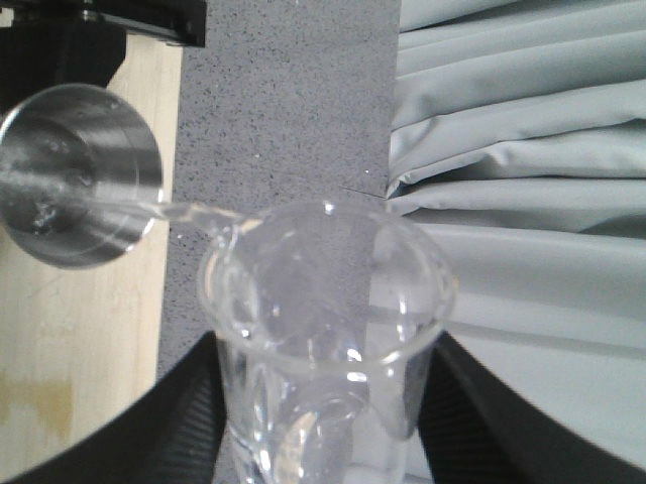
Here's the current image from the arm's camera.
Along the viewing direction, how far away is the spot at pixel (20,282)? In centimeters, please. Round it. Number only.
25
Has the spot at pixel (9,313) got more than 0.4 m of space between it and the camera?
no
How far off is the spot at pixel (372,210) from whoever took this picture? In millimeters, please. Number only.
571
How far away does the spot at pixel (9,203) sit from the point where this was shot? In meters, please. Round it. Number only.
0.12
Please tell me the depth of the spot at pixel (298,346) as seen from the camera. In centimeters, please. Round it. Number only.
15
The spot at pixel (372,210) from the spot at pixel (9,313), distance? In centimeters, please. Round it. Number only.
39
